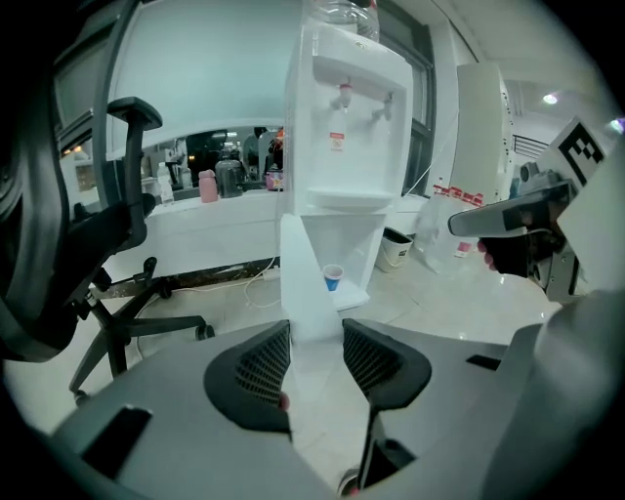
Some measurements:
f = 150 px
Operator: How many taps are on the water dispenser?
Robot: Two taps.
Operator: The point at column 440, row 176 or the point at column 268, row 233, which one's closer?
Robot: The point at column 268, row 233
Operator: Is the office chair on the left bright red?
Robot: No, it's black.
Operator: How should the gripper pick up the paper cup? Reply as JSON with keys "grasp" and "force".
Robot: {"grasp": "around the sides, keeping it upright", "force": "gentle"}
